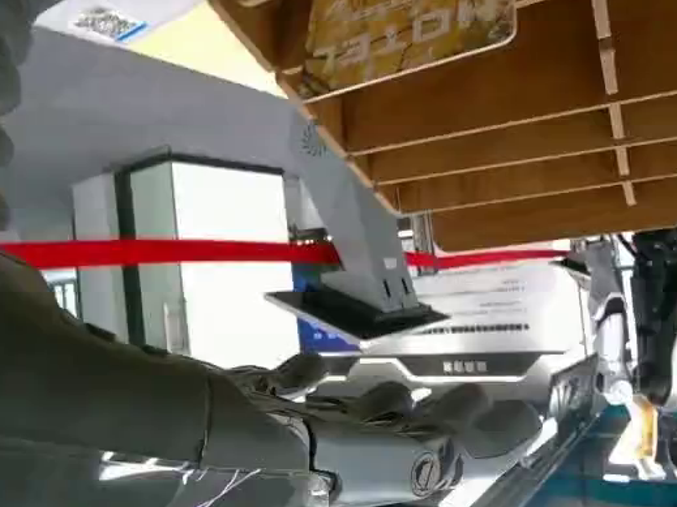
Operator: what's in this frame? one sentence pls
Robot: A grey robotic hand reaches across the bottom of a tilted indoor view, with a brown slatted wooden structure at upper right, a red strap across the middle and a white cabinet-like box behind.
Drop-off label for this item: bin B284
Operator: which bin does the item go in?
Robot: Bin B284
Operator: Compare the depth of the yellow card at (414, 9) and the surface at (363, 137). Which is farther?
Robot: surface at (363, 137)
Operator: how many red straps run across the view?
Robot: There is one red strap.
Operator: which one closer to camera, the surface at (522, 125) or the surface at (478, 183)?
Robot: surface at (522, 125)
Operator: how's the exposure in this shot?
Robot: Bright, with blown-out white areas
